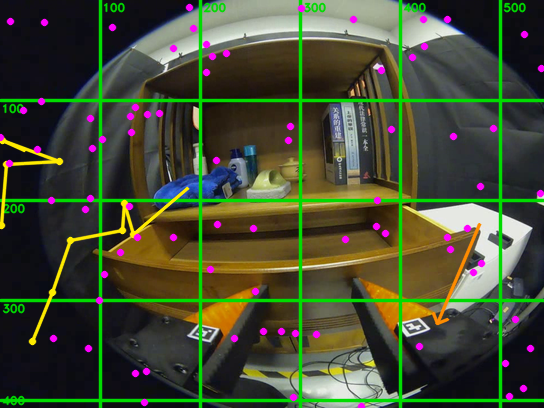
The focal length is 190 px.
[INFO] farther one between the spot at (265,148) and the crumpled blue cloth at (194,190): The spot at (265,148)
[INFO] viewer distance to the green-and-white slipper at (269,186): 36 cm
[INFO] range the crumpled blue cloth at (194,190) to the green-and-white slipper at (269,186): 16 cm
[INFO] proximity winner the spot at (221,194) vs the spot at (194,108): The spot at (221,194)
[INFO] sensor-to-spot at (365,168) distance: 42 cm
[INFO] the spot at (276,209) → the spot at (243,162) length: 33 cm
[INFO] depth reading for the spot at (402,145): 26 cm
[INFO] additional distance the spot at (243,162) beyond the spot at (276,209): 27 cm
